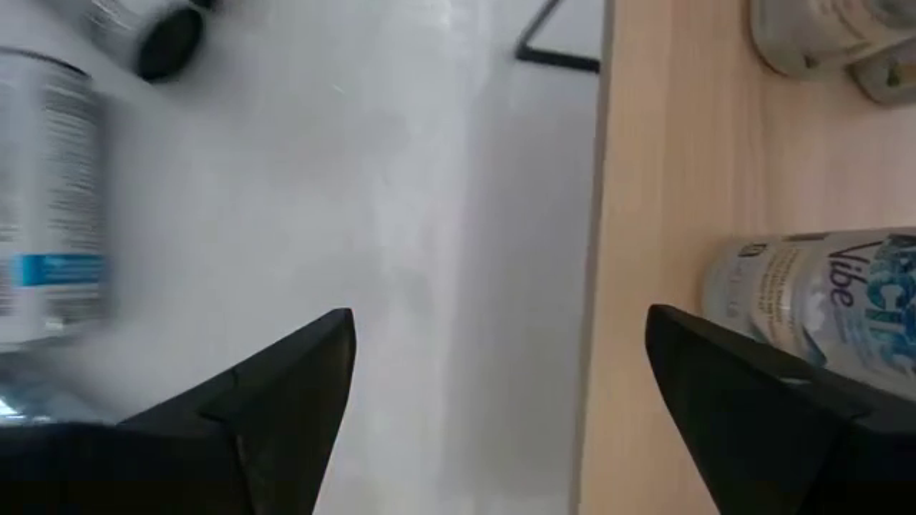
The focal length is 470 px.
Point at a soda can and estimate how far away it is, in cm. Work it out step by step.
Position in the image: (52, 259)
Edges: (52, 57), (52, 336)
Size in pixels = 336 - 57 = 279 px
True size: about 14.9 cm
Distance = focal length * true size / size in pixels = 470 * 14.9 / 279 = 25.1 cm
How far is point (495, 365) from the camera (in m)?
0.348
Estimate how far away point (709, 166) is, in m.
0.218
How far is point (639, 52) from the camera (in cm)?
21.2
